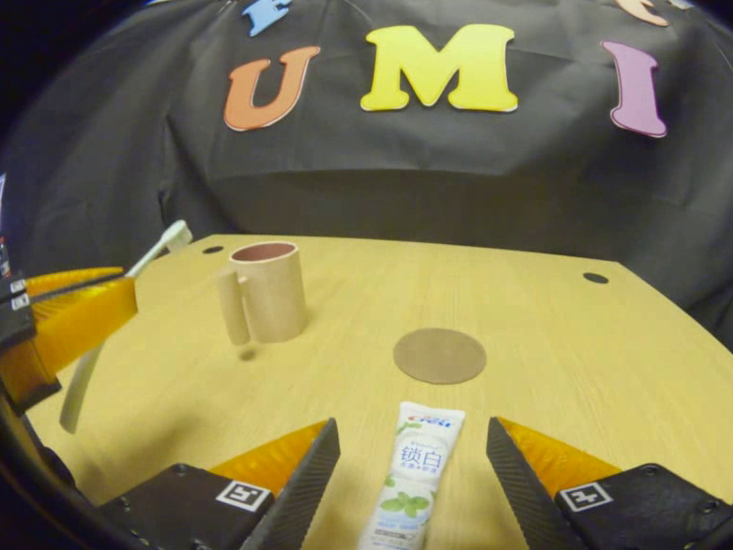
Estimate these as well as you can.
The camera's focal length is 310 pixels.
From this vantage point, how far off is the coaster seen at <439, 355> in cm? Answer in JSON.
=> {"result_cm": 27.8}
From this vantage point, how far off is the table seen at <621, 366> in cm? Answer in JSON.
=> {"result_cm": 21.8}
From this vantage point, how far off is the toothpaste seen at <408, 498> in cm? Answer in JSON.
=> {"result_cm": 11.6}
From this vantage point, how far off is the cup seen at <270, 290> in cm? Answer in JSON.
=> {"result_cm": 28.6}
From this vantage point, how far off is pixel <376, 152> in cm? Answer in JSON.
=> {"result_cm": 60.1}
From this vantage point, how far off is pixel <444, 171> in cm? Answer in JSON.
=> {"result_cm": 56.6}
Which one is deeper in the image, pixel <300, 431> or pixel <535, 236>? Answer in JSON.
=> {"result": "pixel <535, 236>"}
